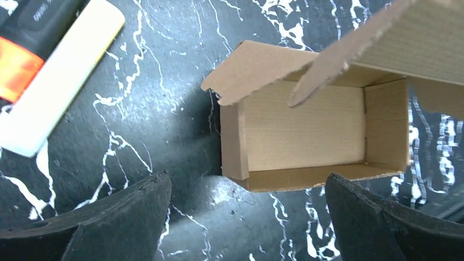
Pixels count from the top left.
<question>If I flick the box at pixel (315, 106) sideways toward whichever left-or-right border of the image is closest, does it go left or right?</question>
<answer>right</answer>
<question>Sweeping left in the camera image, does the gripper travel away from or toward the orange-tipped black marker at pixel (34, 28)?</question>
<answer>toward</answer>
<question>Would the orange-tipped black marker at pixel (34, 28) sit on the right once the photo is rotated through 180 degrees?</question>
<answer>yes</answer>
